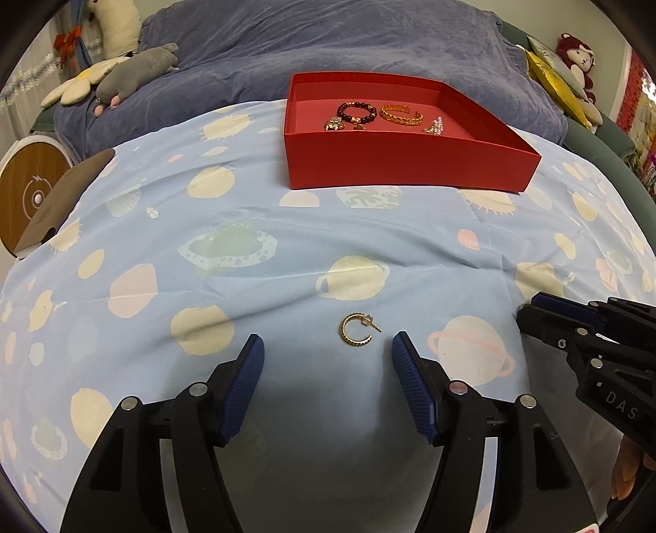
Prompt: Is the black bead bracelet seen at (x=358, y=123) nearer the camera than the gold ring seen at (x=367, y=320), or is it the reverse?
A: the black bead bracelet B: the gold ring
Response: B

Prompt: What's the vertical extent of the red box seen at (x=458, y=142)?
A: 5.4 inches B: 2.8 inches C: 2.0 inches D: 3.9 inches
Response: C

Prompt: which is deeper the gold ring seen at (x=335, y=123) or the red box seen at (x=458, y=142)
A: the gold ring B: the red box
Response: A

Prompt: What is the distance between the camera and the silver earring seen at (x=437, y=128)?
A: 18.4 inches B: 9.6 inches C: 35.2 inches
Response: B

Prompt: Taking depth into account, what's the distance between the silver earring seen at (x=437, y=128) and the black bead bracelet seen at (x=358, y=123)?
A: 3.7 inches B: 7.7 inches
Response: A

